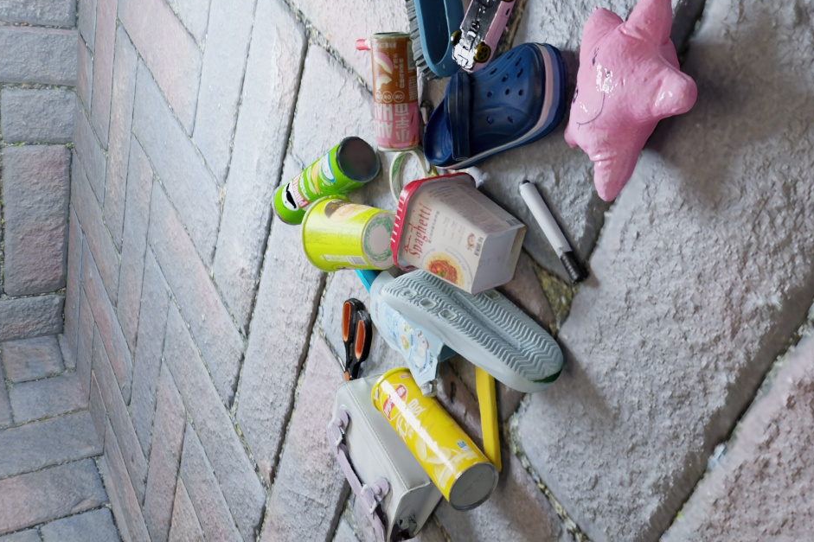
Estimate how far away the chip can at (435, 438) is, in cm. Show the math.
Edge pixels: (477, 369), (476, 506)
True size parallel to the image plane ≈ 17.3 cm
Size in pixels = sqrt((477 - 476)^2 + (506 - 369)^2) = 137 px
Focal length ≈ 790 px
Depth = focal length * true size / size in pixels = 790 * 17.3 / 137 = 99.8 cm
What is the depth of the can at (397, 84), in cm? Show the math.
Edge pixels: (390, 33), (399, 150)
True size parallel to the image plane ≈ 15.0 cm
Size in pixels = sqrt((399 - 390)^2 + (150 - 33)^2) = 117 px
Depth = focal length * true size / size in pixels = 790 * 15.0 / 117 = 101.3 cm
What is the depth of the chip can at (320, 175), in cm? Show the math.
Edge pixels: (274, 210), (374, 149)
True size parallel to the image plane ≈ 17.7 cm
Size in pixels = sqrt((374 - 274)^2 + (210 - 149)^2) = 117 px
Depth = focal length * true size / size in pixels = 790 * 17.7 / 117 = 119.5 cm
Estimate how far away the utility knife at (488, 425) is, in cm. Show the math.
Edge pixels: (484, 370), (493, 464)
True size parallel to the image plane ≈ 11.5 cm
Size in pixels = sqrt((493 - 484)^2 + (464 - 370)^2) = 94 px
Depth = focal length * true size / size in pixels = 790 * 11.5 / 94 = 96.6 cm
